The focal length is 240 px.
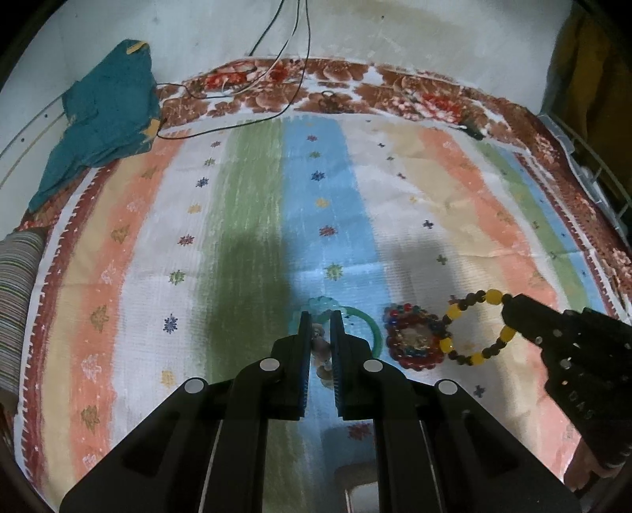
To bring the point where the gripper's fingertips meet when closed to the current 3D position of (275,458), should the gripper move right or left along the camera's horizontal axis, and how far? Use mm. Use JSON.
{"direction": "left", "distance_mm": 40}

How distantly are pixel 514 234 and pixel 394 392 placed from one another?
43.4 centimetres

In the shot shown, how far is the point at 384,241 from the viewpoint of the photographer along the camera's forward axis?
0.996 ft

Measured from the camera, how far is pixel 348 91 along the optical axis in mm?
562

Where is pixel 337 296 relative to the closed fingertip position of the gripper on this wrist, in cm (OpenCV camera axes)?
(1.9, 0.4, 13.2)

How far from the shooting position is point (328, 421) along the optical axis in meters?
0.190

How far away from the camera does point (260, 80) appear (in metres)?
0.577

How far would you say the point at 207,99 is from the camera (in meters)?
0.517

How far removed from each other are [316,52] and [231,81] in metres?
0.294

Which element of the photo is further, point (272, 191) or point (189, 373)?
point (272, 191)

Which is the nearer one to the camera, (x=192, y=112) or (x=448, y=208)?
(x=448, y=208)

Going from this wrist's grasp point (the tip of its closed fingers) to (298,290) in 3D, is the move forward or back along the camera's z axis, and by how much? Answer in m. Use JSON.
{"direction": "forward", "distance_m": 0.133}

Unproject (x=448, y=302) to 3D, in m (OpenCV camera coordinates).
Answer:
(0.153, 0.051, 0.260)

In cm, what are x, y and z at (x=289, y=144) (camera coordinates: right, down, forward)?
(-5.7, -21.8, 41.6)

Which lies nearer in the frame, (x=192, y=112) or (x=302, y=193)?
(x=302, y=193)

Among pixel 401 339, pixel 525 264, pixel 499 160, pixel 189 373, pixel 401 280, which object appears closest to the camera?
pixel 189 373

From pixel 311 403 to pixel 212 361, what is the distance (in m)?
0.104

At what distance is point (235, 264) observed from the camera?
27.4 cm

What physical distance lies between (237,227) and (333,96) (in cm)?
49.3

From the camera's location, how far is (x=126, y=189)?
0.339 m

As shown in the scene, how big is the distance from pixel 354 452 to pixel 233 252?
0.849 feet

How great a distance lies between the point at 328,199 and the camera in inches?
13.44

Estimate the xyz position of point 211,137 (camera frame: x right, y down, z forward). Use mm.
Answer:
(-230, -261, 428)

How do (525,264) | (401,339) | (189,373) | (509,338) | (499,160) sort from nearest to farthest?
(509,338), (189,373), (401,339), (525,264), (499,160)

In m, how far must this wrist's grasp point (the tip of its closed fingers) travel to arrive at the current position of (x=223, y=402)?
0.074

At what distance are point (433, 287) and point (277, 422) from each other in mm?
226

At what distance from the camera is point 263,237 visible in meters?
0.298
